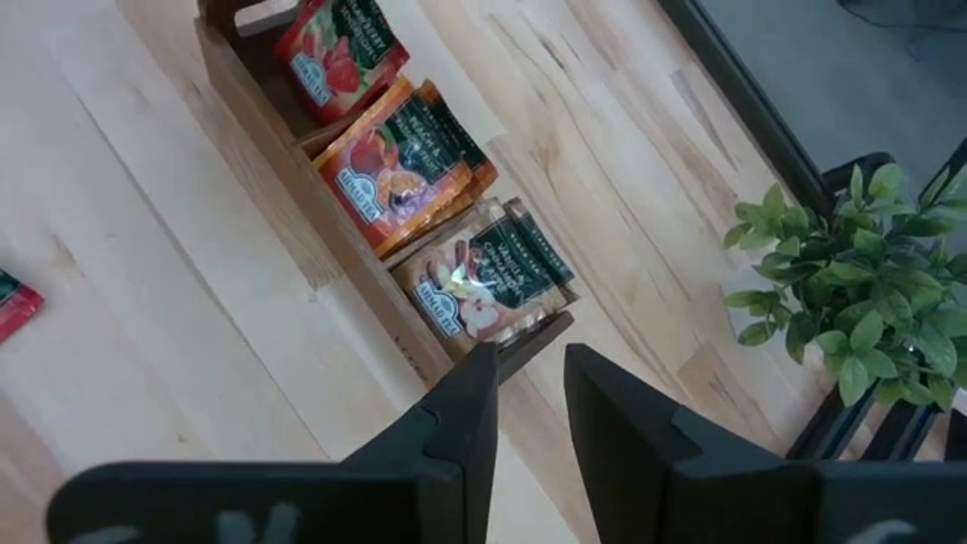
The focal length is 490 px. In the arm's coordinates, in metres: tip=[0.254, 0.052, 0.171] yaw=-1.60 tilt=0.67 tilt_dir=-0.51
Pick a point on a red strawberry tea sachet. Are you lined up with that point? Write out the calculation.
Red strawberry tea sachet: at (340, 53)
Where the gripper would land, going straight down: (388, 376)
Gap right in the image ~ -0.043 m
Gap up in the image ~ 0.176 m
Image right, in the arm's axes = (cos(yaw), sin(yaw)) = (cos(-1.60), sin(-1.60)) = (-0.029, -1.000)
Image up, in the arm's axes = (-sin(yaw), cos(yaw)) = (1.000, -0.029)
Move = gap right * image right + gap up * image up = -0.043 * (-0.029, -1.000) + 0.176 * (1.000, -0.029) = (0.177, 0.038) m
Goal = tip + move = (0.254, 0.052) + (0.177, 0.038) = (0.431, 0.090) m
Length of the move = sqrt(0.177**2 + 0.038**2) = 0.181 m
Lined up (within 0.02 m)? 0.181 >= 0.02, so no
